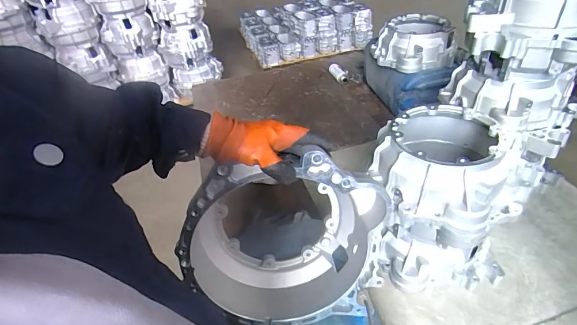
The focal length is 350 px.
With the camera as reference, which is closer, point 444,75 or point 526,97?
point 526,97

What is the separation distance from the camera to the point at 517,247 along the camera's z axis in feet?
3.155

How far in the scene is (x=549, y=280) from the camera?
88.5cm

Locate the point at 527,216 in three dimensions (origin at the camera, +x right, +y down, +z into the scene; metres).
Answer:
(0.701, 0.160, 1.025)

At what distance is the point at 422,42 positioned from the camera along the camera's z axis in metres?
1.318

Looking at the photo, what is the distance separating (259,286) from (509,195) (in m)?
0.567

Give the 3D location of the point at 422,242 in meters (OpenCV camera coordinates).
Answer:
(0.337, 0.202, 0.881)

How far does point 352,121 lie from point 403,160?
83.4 centimetres

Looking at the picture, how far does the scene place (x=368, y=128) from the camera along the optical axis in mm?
1468

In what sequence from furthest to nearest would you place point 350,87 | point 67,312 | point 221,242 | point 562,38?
point 350,87
point 562,38
point 221,242
point 67,312

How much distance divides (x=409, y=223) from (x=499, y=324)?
0.330 m

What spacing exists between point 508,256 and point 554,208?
257 millimetres

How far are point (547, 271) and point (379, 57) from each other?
37.26 inches

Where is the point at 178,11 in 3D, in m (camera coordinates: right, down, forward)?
(-0.685, -0.940, 2.183)

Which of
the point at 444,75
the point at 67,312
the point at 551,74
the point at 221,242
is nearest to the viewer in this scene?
the point at 67,312

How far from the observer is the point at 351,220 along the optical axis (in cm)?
64.6

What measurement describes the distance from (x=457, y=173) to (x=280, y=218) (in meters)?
0.563

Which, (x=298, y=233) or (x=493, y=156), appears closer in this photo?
(x=493, y=156)

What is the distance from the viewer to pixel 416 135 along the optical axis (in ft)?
3.221

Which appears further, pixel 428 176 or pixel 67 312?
pixel 428 176

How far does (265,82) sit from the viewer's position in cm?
190.1

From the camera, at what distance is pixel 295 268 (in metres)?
0.710

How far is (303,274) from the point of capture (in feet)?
2.301
